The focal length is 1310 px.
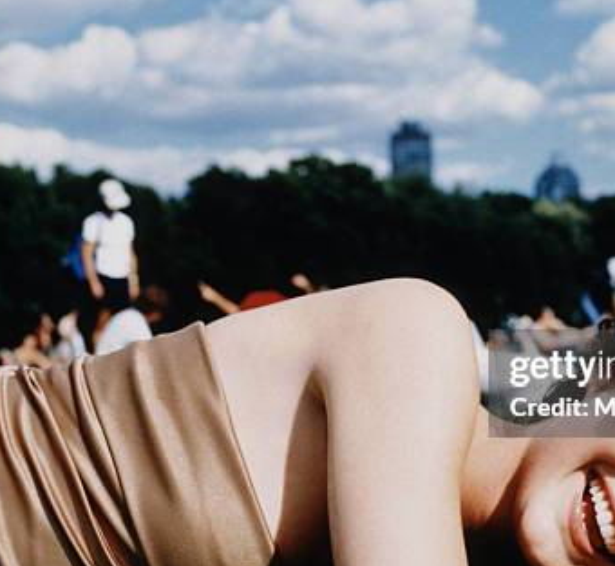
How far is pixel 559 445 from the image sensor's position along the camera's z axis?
284 centimetres

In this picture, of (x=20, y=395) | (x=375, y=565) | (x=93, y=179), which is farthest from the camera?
(x=93, y=179)

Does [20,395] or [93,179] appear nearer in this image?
[20,395]

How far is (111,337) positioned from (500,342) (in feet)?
14.2

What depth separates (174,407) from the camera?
9.36 feet

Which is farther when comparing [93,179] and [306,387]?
[93,179]

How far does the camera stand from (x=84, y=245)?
14221mm

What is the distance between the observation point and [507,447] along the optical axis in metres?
3.01

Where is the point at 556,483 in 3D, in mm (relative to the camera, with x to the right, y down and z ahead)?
(527, 425, 2770)

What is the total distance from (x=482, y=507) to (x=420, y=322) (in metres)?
0.57

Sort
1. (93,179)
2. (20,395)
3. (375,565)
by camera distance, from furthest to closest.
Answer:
(93,179) → (20,395) → (375,565)

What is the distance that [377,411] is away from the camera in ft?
8.71

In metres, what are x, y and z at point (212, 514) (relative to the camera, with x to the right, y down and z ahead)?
(-0.20, 0.48, 2.77)

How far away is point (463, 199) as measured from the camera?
231 feet

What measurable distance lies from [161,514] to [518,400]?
198 centimetres

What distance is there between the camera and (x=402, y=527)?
254 cm

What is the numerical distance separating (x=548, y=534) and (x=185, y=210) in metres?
59.3

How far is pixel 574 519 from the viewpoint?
9.02 ft

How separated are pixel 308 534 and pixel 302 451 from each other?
17cm

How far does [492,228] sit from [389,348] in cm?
6690

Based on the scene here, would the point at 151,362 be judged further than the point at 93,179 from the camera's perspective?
No

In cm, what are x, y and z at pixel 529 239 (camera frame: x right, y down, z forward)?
(1190, -231, 6975)

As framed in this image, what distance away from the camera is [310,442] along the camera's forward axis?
9.18ft
